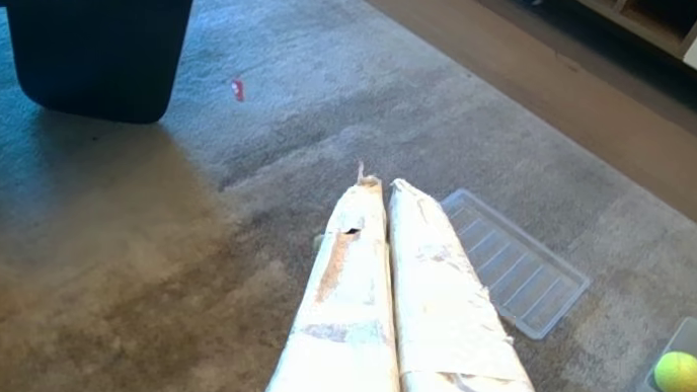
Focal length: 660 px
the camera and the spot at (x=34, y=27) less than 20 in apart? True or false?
false
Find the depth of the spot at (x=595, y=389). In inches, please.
I'd estimate 37.5 in.
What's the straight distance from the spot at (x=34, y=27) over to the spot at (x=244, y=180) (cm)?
Close to 40.1 cm.
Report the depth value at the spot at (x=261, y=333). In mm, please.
Maybe 890 mm.
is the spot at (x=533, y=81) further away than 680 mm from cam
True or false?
true
